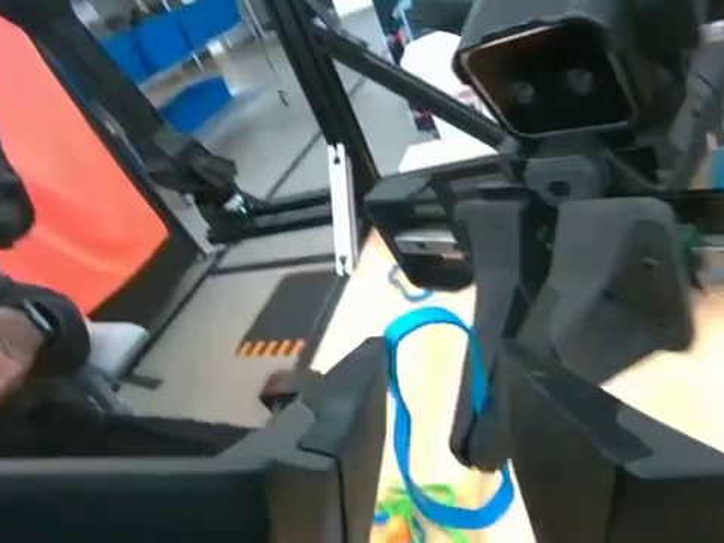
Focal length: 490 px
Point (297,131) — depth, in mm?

Close to 3485mm.

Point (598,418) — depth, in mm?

Close to 67mm.

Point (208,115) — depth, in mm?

Close to 3631mm.

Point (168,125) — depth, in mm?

Close to 638mm.

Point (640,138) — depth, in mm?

Close to 143mm.

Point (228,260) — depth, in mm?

Close to 2529mm.

